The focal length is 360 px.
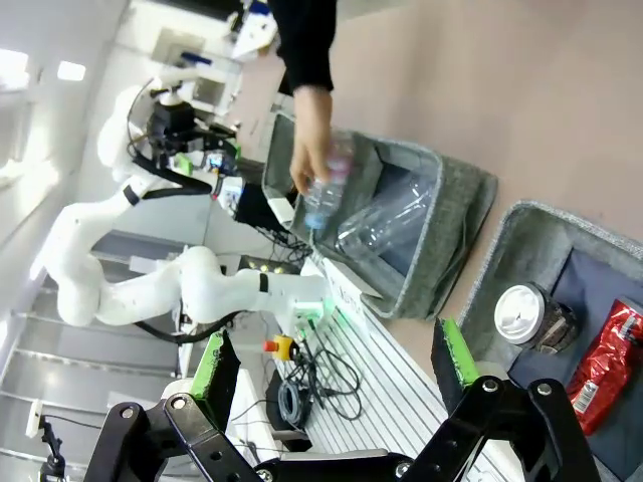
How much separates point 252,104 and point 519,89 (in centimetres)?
192.4

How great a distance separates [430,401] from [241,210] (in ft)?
4.902

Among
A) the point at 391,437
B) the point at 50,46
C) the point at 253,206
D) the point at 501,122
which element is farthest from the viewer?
the point at 50,46

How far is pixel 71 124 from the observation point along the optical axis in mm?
3773

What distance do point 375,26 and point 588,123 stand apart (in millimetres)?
621

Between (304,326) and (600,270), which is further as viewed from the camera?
(304,326)

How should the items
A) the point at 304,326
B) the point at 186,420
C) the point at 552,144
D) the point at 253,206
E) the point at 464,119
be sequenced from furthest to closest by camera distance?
the point at 253,206
the point at 304,326
the point at 464,119
the point at 552,144
the point at 186,420

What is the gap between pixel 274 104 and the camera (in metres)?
1.957

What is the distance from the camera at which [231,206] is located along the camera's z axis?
6.298 feet

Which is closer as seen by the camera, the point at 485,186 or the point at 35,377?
the point at 485,186

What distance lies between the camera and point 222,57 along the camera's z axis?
5143 mm

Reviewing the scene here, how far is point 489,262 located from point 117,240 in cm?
529.5

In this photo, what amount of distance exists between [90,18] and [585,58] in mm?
4814

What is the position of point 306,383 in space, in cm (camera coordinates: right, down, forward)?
(-4.2, 39.0, 101.4)

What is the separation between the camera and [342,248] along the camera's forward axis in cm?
68.5

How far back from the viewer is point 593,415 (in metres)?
0.249

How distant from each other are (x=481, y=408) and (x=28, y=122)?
370.3 centimetres

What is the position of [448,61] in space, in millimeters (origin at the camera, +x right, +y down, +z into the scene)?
(215, -316, 540)

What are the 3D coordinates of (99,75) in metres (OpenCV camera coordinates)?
(-3.317, -2.583, 4.358)

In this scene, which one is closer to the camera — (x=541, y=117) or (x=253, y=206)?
(x=541, y=117)

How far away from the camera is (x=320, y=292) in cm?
102.0

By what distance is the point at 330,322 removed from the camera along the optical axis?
0.962 metres

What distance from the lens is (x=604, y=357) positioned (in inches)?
9.73
